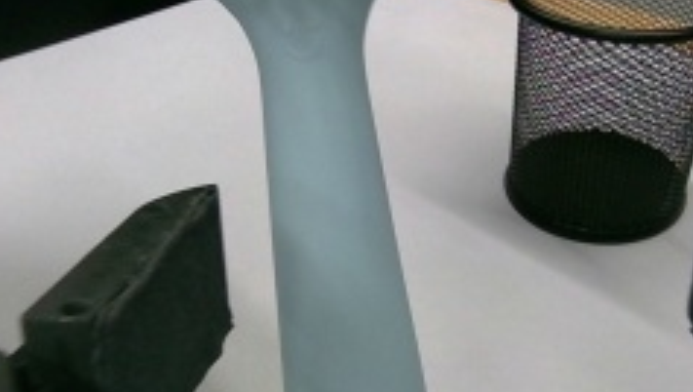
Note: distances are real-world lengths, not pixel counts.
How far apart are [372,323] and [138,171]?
0.842 ft

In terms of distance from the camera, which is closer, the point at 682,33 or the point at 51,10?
the point at 682,33

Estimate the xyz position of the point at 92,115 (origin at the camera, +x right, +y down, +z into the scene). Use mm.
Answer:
(-155, -50, 403)

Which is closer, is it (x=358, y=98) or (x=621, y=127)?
(x=358, y=98)

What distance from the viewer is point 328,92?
0.12 meters

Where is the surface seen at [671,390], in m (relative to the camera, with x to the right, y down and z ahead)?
(0.110, 0.066, 0.206)

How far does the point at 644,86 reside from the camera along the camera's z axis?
22.0 cm

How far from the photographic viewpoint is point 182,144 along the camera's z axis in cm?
36.4

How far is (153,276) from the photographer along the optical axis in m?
0.07

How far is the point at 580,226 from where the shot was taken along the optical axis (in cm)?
26.6

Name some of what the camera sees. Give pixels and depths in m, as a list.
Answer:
- handle (334,212): 0.123 m

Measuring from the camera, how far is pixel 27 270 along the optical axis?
0.956ft

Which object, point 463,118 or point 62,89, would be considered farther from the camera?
point 62,89

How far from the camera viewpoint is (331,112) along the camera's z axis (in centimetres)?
12.4

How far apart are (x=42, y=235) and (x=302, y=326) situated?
232 mm

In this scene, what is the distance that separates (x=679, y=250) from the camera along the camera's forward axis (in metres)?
0.26

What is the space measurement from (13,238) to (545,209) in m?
0.25

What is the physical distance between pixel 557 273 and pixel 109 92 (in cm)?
31.0
